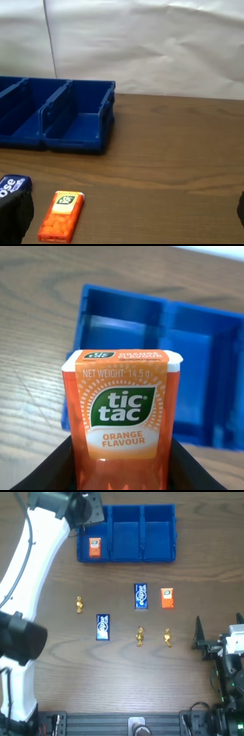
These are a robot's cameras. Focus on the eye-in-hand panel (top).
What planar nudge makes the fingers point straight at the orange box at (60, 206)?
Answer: Getting the TCP in line with the orange box at (60, 206) takes 99 mm to the left and 148 mm down.
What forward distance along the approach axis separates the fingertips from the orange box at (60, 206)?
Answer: The orange box at (60, 206) lies ahead of the gripper tips, along the gripper axis, by 119 mm.
